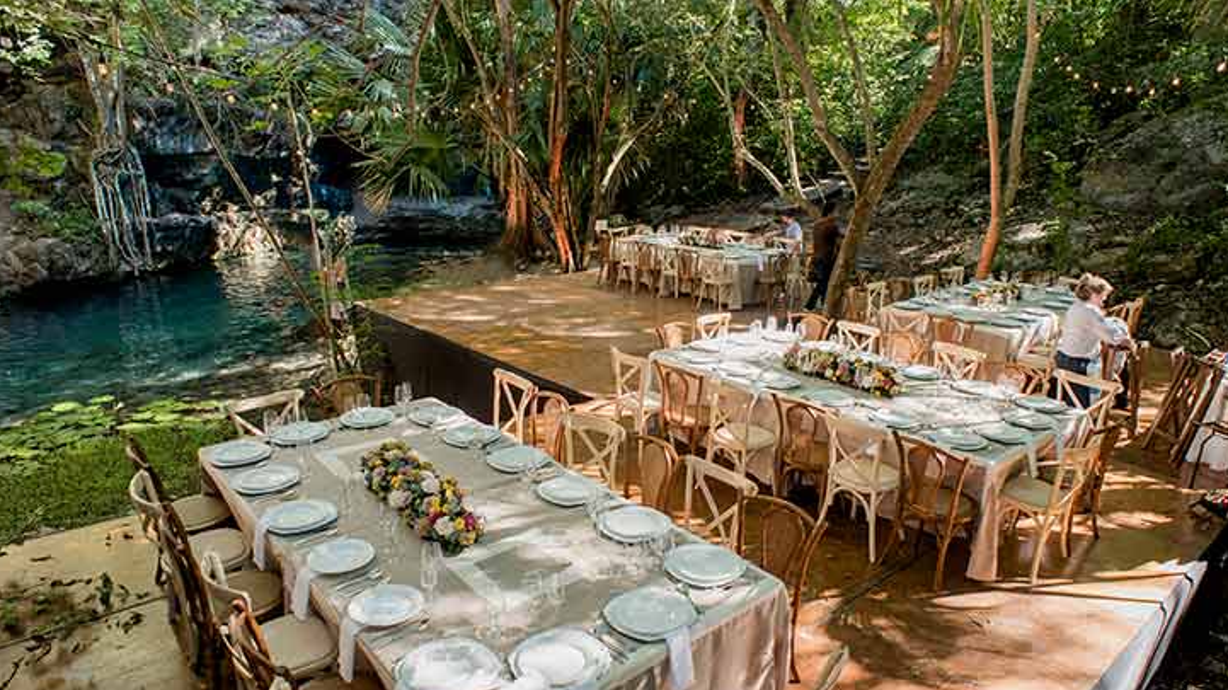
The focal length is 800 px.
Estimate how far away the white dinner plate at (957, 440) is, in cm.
435.2
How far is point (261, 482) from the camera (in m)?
3.674
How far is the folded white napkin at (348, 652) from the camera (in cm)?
269.0
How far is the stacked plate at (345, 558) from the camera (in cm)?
304.5
